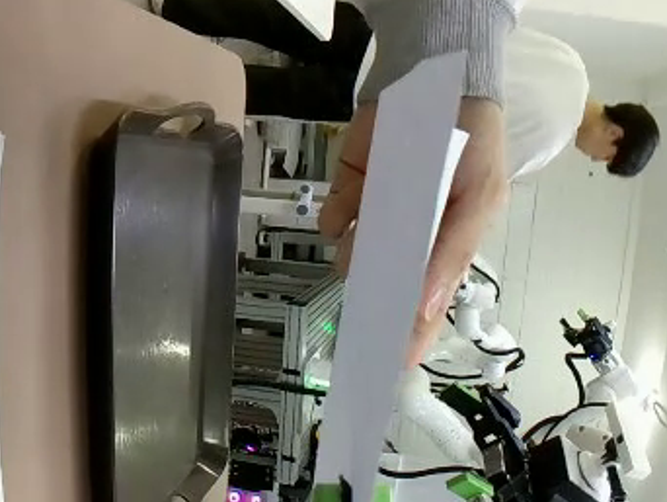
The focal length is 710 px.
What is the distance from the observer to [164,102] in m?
0.602

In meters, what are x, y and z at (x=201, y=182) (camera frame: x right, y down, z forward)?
(-0.134, -0.071, 0.709)

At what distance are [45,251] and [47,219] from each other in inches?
0.82

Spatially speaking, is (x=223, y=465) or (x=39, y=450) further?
(x=223, y=465)

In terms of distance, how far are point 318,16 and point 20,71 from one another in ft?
3.003

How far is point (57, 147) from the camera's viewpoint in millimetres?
442

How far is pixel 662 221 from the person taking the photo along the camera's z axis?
4.404 m

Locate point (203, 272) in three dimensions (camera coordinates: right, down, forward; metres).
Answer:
(-0.137, 0.022, 0.733)

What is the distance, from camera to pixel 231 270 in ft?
2.470

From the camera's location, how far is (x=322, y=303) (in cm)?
248.9

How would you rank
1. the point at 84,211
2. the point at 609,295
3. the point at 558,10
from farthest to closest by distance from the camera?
the point at 609,295 > the point at 558,10 > the point at 84,211

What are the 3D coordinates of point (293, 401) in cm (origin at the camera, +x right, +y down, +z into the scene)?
(-12.9, 48.2, 222.6)

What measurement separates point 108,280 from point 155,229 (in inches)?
5.17

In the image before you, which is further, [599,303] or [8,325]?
[599,303]

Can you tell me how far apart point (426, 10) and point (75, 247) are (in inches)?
12.09

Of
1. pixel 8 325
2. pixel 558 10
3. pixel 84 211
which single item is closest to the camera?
pixel 8 325

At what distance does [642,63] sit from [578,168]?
977mm

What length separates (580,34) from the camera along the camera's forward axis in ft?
13.648

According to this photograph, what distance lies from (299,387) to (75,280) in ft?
5.624

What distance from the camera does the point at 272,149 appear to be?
402.8 centimetres

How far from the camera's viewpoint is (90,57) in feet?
1.534

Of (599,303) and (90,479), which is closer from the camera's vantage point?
(90,479)

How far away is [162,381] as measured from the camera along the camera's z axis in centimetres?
64.2
